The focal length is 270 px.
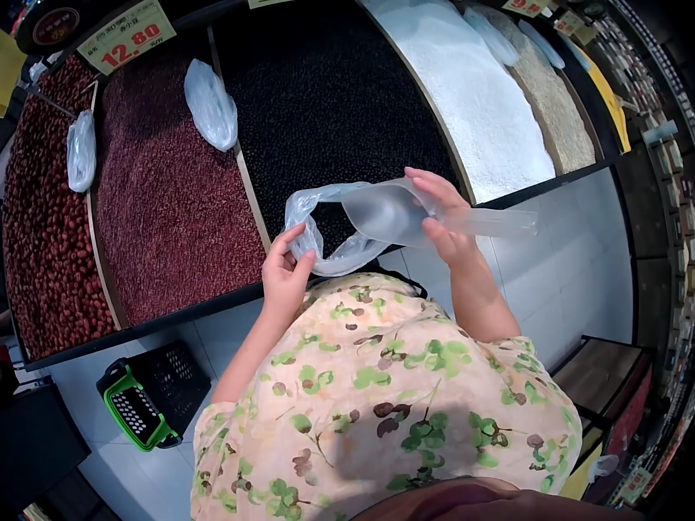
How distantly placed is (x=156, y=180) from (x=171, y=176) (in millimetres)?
32

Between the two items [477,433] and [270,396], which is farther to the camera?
[270,396]

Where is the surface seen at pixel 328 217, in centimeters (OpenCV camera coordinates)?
(-3.5, -7.7, 47.5)

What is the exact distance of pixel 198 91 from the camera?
0.38m

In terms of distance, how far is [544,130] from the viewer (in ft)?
1.83

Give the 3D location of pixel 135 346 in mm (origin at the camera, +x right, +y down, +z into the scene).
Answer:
(-1251, 529, 1150)

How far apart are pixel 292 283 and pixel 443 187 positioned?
22.2cm

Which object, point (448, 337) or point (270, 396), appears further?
point (448, 337)

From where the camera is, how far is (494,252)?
4.810 feet

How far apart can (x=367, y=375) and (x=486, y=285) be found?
212 millimetres

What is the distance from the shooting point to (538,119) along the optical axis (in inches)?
21.83

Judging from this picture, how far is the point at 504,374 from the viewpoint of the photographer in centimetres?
21.6

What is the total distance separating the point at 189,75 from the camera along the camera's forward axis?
1.238 feet

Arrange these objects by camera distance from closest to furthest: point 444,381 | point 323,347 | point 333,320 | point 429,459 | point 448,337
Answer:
point 429,459, point 444,381, point 448,337, point 323,347, point 333,320

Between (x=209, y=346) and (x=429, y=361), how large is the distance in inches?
55.40

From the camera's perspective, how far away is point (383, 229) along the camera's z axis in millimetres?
472

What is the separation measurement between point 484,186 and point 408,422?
56.3 centimetres

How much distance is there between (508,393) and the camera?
18.5cm

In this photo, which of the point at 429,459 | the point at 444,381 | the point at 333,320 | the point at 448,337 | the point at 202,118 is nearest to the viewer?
the point at 429,459

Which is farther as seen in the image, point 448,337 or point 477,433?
point 448,337

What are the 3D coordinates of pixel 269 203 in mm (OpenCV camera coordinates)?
(-144, -106, 469)

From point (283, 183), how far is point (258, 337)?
281 mm

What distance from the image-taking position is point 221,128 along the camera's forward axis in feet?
1.30
